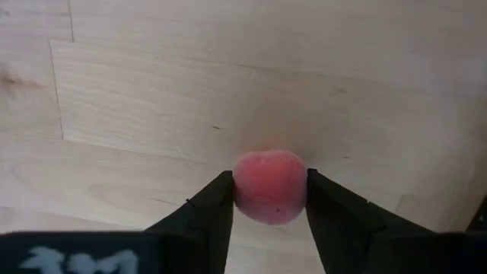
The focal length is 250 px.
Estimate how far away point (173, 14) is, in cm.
10.2
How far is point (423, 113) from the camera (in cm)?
10.8
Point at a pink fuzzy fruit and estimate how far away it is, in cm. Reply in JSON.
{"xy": [269, 172], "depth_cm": 9.5}
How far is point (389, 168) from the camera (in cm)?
11.9
